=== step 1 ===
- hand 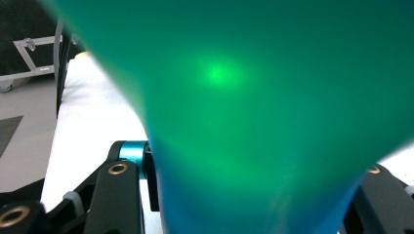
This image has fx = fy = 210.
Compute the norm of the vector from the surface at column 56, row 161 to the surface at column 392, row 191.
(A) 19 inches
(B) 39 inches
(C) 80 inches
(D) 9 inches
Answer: (D)
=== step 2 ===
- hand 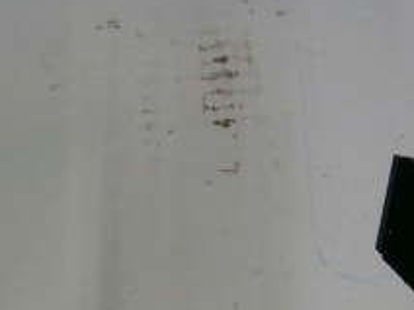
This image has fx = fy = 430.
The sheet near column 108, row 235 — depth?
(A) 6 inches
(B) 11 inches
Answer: (B)
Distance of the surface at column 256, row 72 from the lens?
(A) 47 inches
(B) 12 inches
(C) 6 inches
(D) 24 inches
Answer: (B)
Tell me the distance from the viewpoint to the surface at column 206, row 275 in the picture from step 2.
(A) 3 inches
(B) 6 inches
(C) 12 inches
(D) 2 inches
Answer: (C)
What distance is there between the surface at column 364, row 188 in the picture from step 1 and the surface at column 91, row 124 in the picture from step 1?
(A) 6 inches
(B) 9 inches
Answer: (B)
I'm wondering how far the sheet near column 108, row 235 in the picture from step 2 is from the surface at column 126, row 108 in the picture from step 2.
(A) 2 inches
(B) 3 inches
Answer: (B)
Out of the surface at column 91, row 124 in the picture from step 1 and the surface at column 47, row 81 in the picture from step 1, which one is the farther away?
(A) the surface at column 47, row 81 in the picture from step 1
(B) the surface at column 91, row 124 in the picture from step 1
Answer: (A)
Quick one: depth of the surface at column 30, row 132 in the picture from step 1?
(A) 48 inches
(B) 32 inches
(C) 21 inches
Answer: (A)
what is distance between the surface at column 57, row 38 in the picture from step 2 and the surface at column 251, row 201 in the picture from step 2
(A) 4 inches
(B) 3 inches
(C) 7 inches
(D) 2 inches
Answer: (C)
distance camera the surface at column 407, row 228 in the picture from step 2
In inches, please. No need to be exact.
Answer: 4 inches
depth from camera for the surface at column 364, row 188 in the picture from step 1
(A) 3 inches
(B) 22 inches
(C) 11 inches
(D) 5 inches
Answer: (A)
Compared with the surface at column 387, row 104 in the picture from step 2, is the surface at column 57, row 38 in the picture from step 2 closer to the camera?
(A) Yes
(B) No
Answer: (A)
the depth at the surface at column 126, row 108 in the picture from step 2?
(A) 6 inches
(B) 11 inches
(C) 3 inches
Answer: (B)
